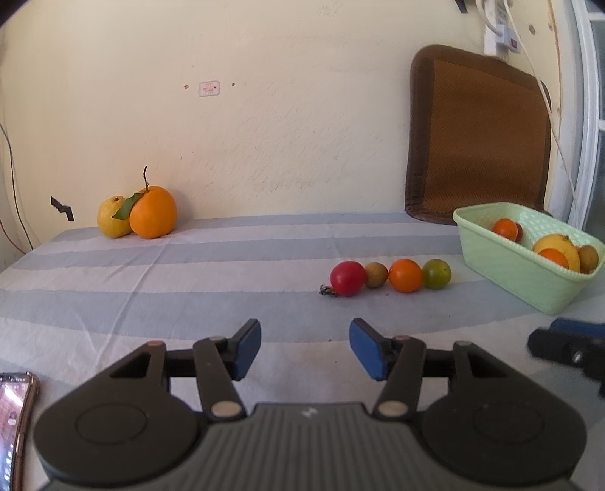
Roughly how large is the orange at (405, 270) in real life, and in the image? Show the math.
True size ≈ 2.9 cm
Opposite edges: (405, 258), (405, 292)
Size in the image = 292 - 258 = 34 px
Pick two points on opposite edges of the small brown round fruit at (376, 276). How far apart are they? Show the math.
True size ≈ 2.2 cm
Opposite edges: (376, 262), (377, 287)
Size in the image = √((377 - 376)² + (287 - 262)²) = 25 px
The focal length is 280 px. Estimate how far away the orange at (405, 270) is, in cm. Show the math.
Depth = focal length × true size / size in the image = 280 × 2.9 / 34 = 23.9 cm
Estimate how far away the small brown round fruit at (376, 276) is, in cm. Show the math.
Depth = focal length × true size / size in the image = 280 × 2.2 / 25 = 24.6 cm
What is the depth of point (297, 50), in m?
0.348
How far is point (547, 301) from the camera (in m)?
0.186
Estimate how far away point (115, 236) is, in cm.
37.6
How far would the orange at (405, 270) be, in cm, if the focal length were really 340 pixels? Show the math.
Depth = focal length × true size / size in the image = 340 × 2.9 / 34 = 29.0 cm
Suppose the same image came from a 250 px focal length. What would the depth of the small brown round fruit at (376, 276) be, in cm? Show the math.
Depth = focal length × true size / size in the image = 250 × 2.2 / 25 = 22.0 cm
